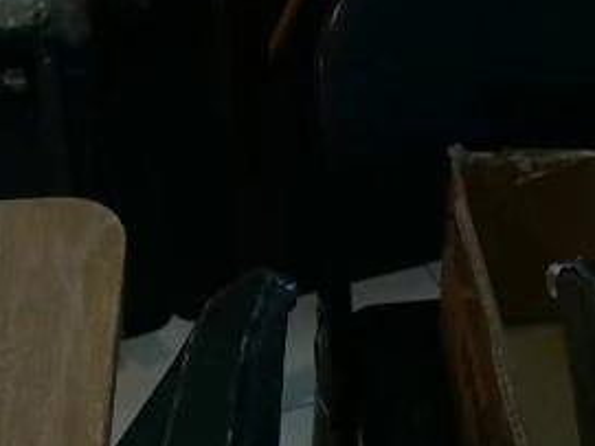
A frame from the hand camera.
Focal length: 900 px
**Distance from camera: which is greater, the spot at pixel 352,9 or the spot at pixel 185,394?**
The spot at pixel 352,9.

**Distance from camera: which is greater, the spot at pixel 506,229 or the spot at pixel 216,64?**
The spot at pixel 216,64.

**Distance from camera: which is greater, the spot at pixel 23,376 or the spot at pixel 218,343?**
The spot at pixel 23,376.

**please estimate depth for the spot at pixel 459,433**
63.3 cm.

